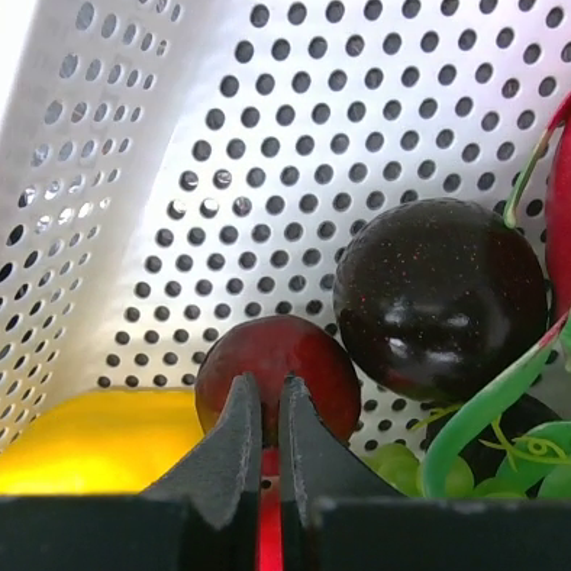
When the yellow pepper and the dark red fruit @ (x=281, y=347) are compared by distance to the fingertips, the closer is the dark red fruit.
